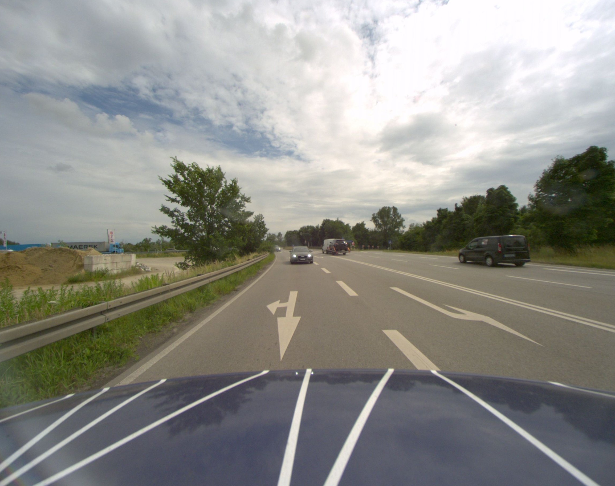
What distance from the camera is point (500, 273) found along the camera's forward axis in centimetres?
1193

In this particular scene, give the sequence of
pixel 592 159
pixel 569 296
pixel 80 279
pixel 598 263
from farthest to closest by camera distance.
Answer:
pixel 80 279, pixel 592 159, pixel 598 263, pixel 569 296

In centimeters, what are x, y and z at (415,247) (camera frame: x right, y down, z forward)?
(2447, 117, 5456)

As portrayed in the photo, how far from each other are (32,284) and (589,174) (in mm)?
47615

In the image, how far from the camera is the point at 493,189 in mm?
29508

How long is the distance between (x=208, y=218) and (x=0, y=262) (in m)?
25.8

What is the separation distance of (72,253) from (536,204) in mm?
45963

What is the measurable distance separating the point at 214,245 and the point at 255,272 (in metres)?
3.43

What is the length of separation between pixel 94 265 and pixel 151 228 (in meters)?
13.5

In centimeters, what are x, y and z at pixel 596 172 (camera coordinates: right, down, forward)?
(2179, -531, 1824)

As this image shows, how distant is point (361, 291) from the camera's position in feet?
27.8

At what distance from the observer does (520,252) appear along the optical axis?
11.8 m

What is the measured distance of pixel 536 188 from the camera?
20.7 meters

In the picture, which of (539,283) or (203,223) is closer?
(539,283)

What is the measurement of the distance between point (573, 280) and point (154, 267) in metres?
44.1

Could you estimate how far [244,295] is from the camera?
8280 mm

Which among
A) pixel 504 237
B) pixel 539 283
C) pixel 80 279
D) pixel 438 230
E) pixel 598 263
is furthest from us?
pixel 438 230

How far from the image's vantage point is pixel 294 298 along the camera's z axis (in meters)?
7.69

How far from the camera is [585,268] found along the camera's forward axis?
13700mm

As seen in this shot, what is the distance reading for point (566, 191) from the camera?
18.8 meters

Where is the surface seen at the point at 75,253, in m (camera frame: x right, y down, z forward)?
(-24.92, 1.11, 26.24)

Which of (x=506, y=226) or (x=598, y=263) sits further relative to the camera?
(x=506, y=226)

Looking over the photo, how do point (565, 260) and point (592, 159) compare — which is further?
point (592, 159)
